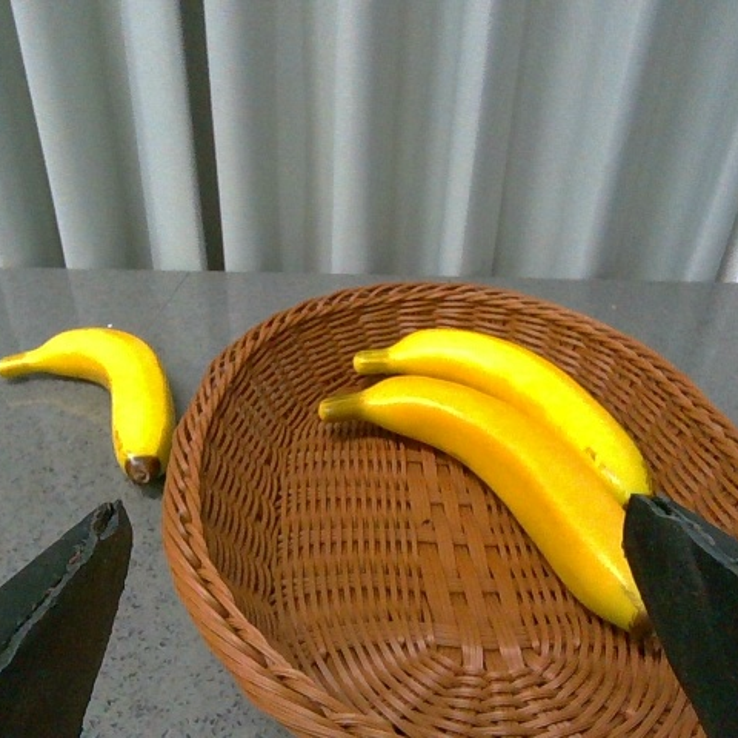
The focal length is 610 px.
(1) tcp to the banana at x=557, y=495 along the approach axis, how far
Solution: Something like 13.6 cm.
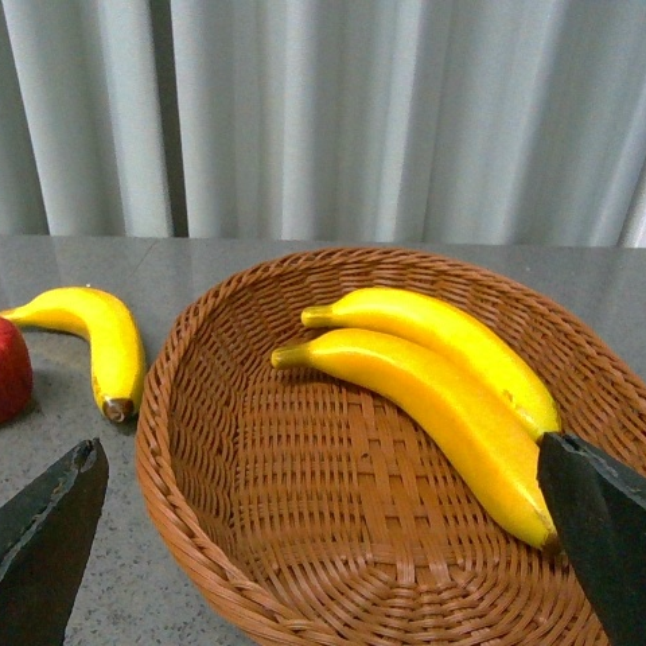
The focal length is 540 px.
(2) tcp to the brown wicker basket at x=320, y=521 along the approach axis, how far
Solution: Something like 11.0 cm.
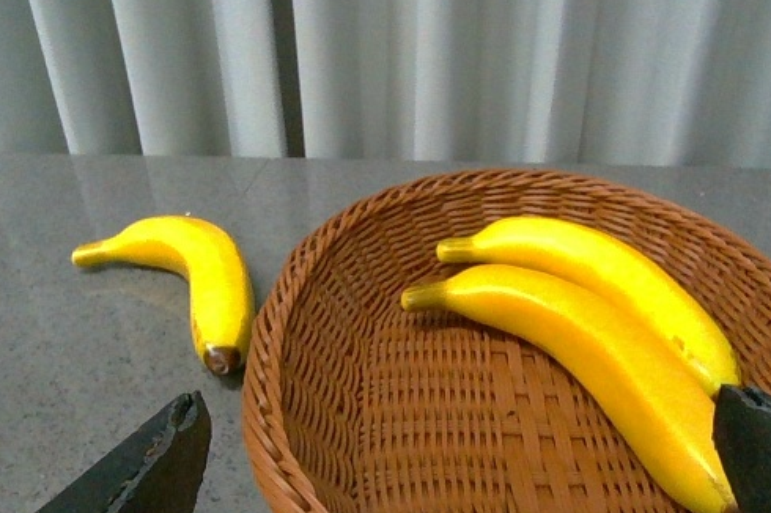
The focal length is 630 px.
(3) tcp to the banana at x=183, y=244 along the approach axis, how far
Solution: Something like 28.5 cm.
